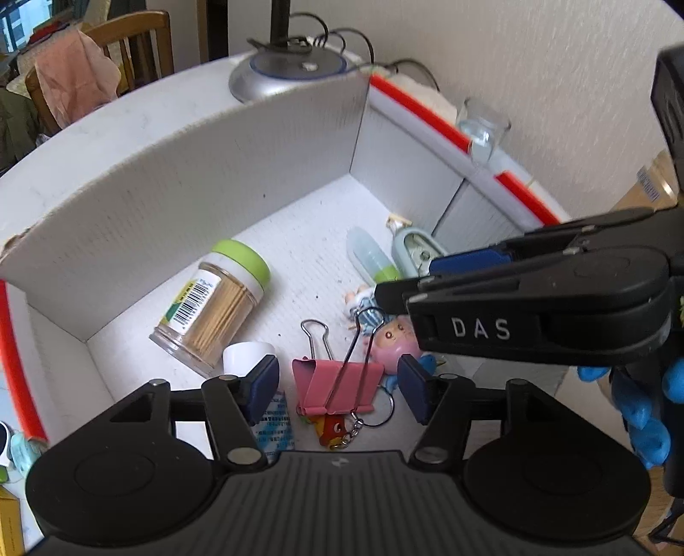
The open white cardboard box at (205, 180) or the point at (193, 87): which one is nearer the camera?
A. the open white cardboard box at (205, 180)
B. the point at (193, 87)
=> A. the open white cardboard box at (205, 180)
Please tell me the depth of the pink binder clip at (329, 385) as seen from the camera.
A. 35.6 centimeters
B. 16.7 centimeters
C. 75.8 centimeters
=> B. 16.7 centimeters
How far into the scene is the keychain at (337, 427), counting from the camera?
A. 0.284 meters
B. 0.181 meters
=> B. 0.181 meters
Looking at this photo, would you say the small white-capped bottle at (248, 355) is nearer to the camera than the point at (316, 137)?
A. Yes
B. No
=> A. Yes
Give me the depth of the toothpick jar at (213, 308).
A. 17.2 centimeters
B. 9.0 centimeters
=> A. 17.2 centimeters
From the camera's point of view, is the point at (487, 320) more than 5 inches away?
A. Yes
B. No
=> B. No
